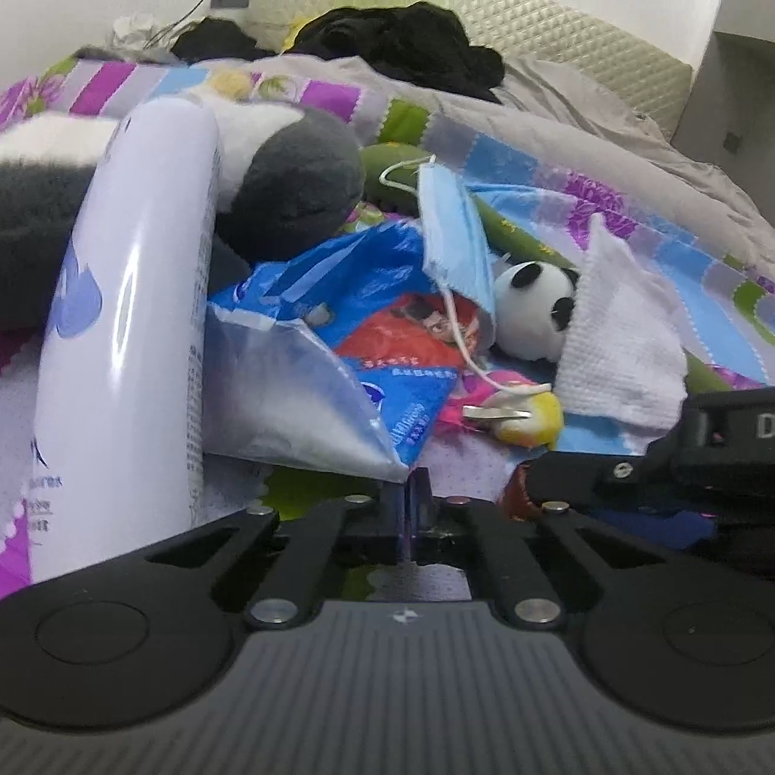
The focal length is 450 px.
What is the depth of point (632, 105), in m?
1.40
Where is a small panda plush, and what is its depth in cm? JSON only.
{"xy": [532, 294], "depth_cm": 22.6}
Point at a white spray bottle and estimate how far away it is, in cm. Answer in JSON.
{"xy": [118, 450], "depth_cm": 9.7}
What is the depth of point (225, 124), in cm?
19.2
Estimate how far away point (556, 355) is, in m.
0.23
